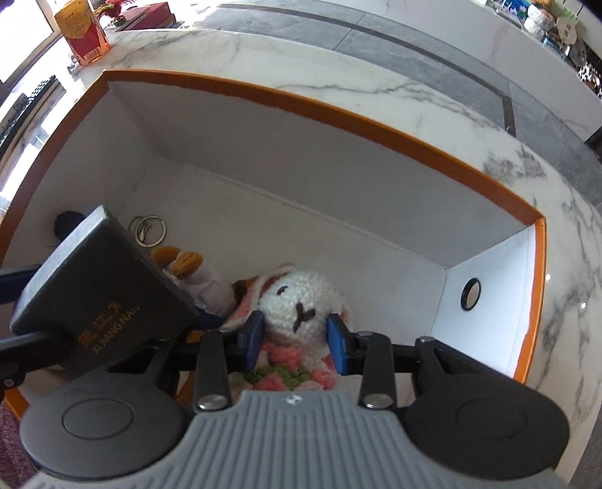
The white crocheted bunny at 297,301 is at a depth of 13 centimeters.
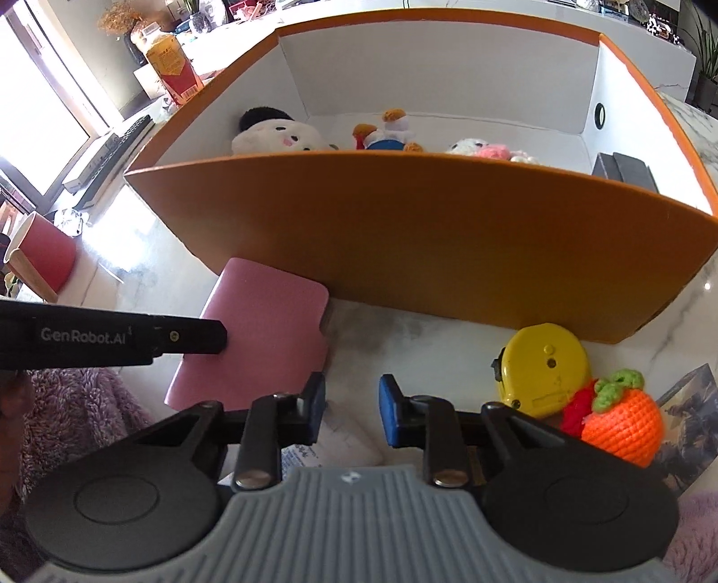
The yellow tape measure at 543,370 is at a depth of 15 centimeters.
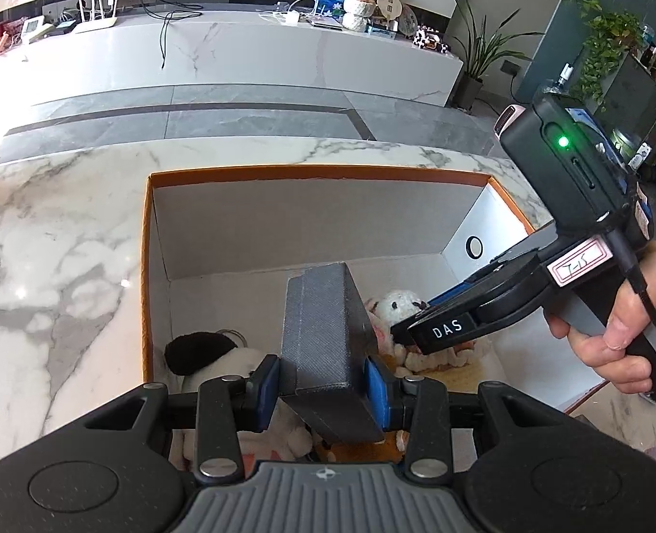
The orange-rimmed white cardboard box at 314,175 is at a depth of 25 centimeters.
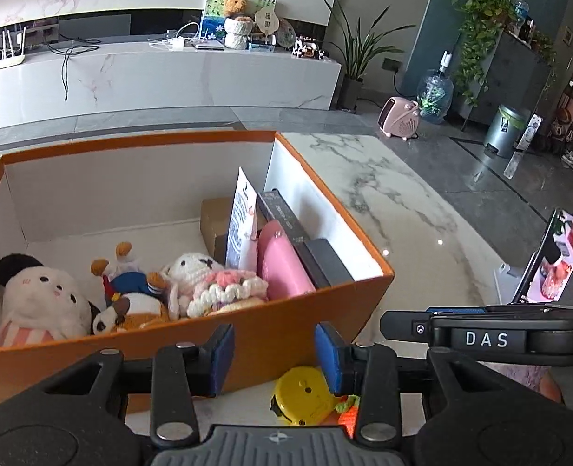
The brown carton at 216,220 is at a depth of 34 centimeters.
